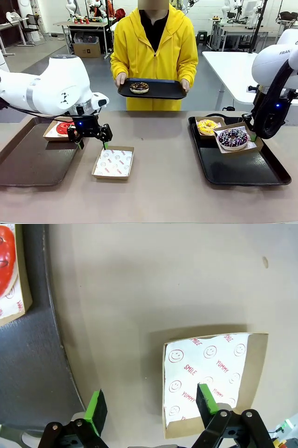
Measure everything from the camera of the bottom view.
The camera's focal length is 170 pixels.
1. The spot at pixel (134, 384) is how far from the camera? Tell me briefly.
Close to 0.203 m.
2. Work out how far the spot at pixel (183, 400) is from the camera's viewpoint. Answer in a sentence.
The camera is 0.217 m from the spot at pixel (183, 400).
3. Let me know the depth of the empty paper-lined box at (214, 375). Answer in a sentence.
The empty paper-lined box at (214, 375) sits about 0.210 m away.
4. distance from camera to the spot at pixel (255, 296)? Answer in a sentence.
I'd say 0.180 m.
